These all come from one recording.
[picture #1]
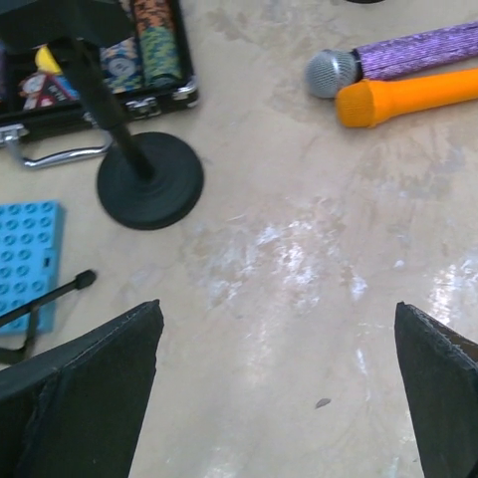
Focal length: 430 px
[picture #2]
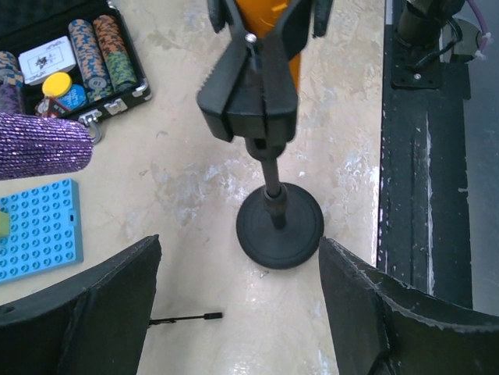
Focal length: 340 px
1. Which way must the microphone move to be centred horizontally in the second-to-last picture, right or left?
left
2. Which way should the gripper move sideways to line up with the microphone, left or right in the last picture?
left
